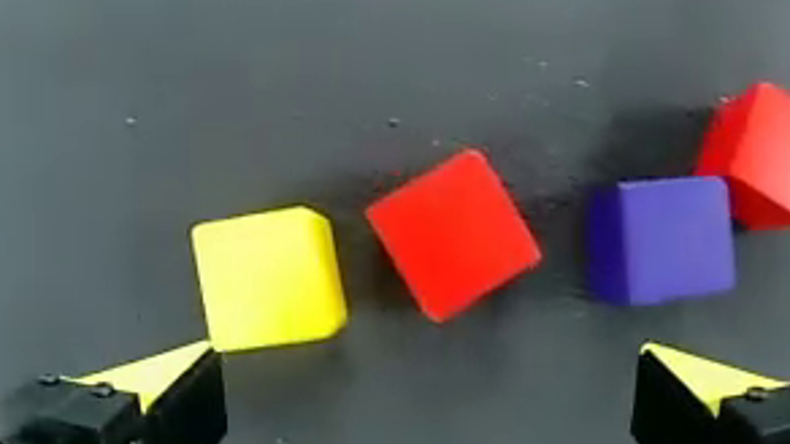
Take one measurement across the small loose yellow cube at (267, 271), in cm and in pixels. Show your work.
Real size ≈ 3.1 cm
Edges: (258, 215), (281, 346)
Apparent size = √((281 − 258)² + (346 − 215)²) = 133 px
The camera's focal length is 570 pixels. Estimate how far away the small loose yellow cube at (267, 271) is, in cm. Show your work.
Depth = focal length × real size / apparent size = 570 × 3.1 / 133 = 13.3 cm
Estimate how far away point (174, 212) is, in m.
0.16
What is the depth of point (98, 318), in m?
0.15
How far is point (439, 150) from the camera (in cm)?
16.2
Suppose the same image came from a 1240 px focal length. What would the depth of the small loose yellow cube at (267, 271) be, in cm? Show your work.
Depth = focal length × real size / apparent size = 1240 × 3.1 / 133 = 28.9 cm
